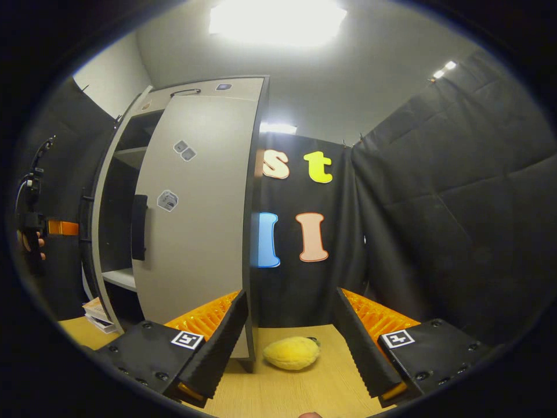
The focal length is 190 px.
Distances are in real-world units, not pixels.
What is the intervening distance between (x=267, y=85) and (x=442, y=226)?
2.785 ft

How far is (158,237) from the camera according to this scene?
0.989ft

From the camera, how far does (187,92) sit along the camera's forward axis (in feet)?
1.482

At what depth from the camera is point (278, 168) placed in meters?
1.031

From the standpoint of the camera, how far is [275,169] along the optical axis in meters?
1.021

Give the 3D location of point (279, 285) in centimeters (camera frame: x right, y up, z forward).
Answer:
(0.0, -45.1, 88.5)

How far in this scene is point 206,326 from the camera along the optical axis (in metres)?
0.084

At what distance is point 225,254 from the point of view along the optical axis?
1.136 feet

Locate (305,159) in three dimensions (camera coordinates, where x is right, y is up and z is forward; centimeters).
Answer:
(16.8, 35.4, 112.4)

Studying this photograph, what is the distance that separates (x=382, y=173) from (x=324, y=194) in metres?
0.374

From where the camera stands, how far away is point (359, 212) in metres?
1.044

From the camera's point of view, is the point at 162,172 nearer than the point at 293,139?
Yes

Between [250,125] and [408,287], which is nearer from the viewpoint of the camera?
[250,125]

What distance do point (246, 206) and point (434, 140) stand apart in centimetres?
80.7

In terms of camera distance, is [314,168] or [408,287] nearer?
[408,287]

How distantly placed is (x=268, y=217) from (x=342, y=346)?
774mm

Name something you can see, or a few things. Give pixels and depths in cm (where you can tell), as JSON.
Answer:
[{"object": "yellow plush toy", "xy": [290, 352], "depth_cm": 41.9}, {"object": "wooden tabletop", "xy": [290, 389]}]

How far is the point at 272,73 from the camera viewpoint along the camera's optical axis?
143.2cm
